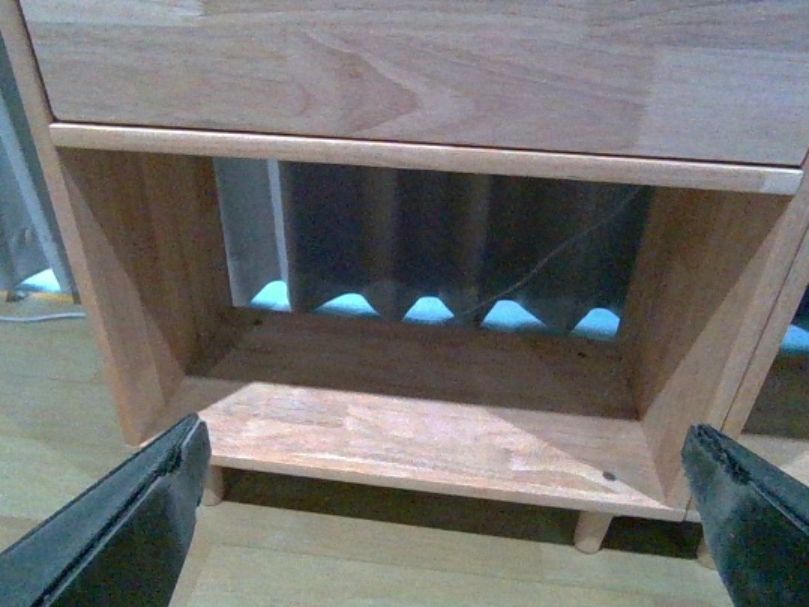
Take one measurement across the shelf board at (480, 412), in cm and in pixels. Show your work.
Real span ≈ 53.2 cm
Opposite edges: (187, 377), (642, 432)
Span in pixels = √((642 - 187)² + (432 - 377)²) = 458 px
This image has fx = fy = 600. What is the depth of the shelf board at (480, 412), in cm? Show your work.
Depth = focal length × real span / span in pixels = 600 × 53.2 / 458 = 69.7 cm
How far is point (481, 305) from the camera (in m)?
0.904
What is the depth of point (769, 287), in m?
0.447
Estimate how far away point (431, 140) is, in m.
0.424
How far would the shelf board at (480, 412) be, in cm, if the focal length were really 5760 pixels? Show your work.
Depth = focal length × real span / span in pixels = 5760 × 53.2 / 458 = 669.1 cm
